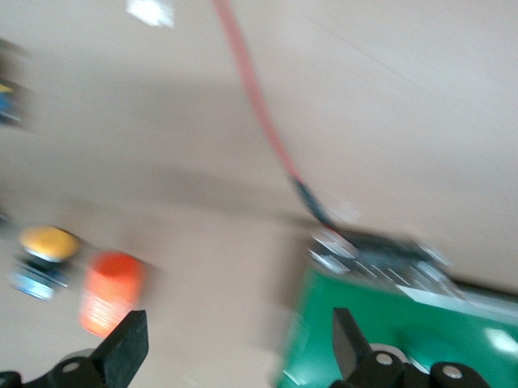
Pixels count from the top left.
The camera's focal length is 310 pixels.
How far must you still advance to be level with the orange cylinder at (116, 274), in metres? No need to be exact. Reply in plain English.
The approach depth from the fingertips to the orange cylinder at (116, 274) is about 0.16 m.

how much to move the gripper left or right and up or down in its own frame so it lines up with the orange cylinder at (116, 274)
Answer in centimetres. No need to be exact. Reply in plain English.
Aligning the claw with the orange cylinder at (116, 274) in the tool frame takes 14 cm to the left and 3 cm down.

